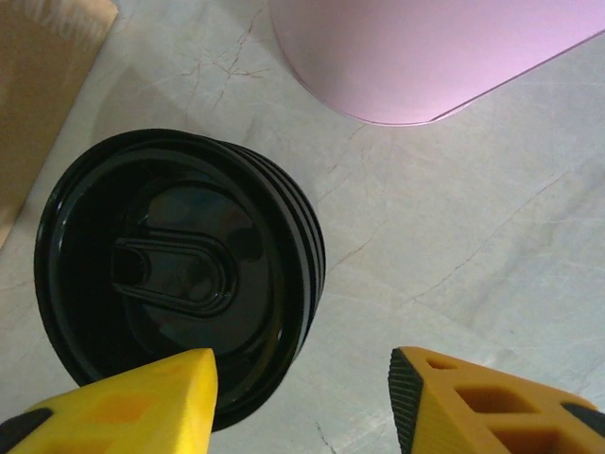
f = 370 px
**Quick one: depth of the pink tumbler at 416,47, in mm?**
77 mm

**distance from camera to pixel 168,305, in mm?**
128 mm

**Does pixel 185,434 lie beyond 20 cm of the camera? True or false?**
false

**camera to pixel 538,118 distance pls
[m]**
0.154 m

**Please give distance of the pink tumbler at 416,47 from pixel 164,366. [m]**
0.087 m

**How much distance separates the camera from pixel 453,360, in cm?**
8.0 cm

